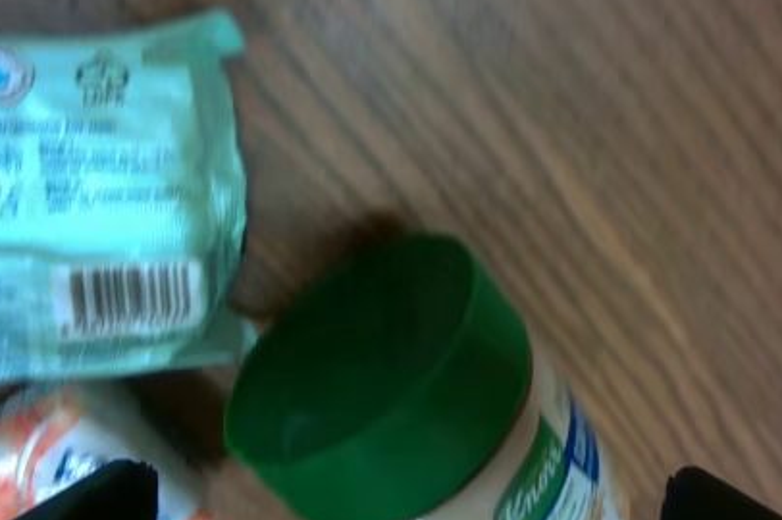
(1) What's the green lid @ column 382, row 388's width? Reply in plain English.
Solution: I'd estimate 6.1 centimeters.
